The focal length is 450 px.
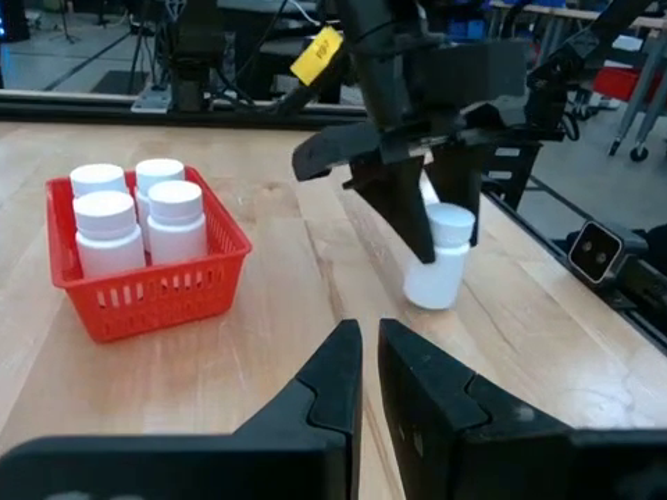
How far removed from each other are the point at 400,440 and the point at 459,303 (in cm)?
29.2

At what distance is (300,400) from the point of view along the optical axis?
0.067m

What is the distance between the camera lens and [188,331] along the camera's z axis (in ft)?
0.973

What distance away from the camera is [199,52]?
628mm

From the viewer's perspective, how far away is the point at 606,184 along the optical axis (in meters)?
2.892

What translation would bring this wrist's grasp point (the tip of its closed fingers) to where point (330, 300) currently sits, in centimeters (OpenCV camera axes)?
(-1.1, 1.9, 23.6)

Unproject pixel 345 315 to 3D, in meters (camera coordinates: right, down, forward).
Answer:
(0.009, 0.049, 0.332)

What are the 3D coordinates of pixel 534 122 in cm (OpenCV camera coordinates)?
(35.7, -22.6, 80.7)

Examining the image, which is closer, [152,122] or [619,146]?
[152,122]

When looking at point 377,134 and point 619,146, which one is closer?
point 377,134

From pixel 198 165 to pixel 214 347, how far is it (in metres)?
0.315

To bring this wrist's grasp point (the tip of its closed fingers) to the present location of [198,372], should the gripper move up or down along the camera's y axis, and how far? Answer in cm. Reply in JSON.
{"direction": "down", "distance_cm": 5.4}

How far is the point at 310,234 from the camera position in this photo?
0.429 metres

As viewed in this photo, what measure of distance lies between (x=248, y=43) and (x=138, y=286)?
813 millimetres

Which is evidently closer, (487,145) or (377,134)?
(377,134)

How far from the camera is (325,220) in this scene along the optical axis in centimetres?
45.5

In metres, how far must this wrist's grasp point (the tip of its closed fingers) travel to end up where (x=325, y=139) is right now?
0.177

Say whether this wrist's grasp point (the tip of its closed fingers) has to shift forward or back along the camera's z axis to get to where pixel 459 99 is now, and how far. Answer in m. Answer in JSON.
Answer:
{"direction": "forward", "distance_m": 0.156}

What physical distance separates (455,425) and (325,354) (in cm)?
3.0

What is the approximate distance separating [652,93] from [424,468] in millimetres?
4417

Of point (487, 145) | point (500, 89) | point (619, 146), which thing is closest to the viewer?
point (500, 89)

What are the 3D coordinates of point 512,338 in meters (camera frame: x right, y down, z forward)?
(0.133, 0.066, 0.337)

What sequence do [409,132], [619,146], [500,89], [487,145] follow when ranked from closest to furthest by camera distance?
[500,89] < [409,132] < [487,145] < [619,146]

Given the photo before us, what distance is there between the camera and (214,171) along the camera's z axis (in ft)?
1.749

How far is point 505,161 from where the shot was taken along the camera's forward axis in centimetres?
80.2

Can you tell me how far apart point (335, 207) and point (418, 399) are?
416 millimetres

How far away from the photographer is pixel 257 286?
34.7cm
